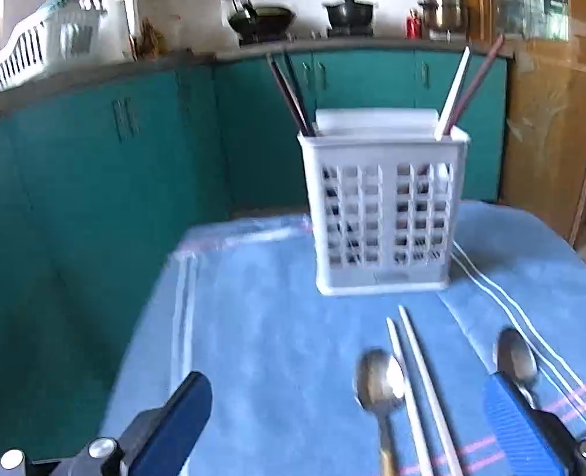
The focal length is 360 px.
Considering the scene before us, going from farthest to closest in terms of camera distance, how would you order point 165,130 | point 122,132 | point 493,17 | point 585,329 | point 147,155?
point 493,17 → point 165,130 → point 147,155 → point 122,132 → point 585,329

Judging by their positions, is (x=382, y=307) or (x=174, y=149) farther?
(x=174, y=149)

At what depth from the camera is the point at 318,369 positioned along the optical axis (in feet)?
0.917

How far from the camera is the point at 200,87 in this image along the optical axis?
129.8 cm

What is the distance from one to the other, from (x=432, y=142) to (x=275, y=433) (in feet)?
0.844

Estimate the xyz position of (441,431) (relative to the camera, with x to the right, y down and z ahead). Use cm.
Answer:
(9.9, 13.2, 20.6)

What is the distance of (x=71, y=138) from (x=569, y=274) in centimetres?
85.5

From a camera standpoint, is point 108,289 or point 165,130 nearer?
point 108,289

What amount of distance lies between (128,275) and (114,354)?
7.63 inches

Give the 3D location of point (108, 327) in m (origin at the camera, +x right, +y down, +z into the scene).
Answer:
(-0.414, 0.185, 0.707)

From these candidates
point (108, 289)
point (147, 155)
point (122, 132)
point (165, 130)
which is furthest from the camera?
point (165, 130)

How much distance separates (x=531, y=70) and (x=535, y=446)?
1.549m

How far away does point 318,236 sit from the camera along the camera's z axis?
335mm

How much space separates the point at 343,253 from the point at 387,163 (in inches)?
3.80

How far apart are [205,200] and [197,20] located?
3.821 feet

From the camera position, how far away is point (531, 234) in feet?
1.340

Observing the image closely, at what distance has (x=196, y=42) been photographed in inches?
69.98

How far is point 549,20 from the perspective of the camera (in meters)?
0.909

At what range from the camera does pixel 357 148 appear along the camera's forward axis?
11.28 inches

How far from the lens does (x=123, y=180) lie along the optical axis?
2.663ft

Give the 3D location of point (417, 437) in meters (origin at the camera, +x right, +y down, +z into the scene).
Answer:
(0.081, 0.135, 0.206)

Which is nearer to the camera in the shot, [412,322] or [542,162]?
[412,322]

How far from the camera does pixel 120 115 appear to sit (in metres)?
0.785
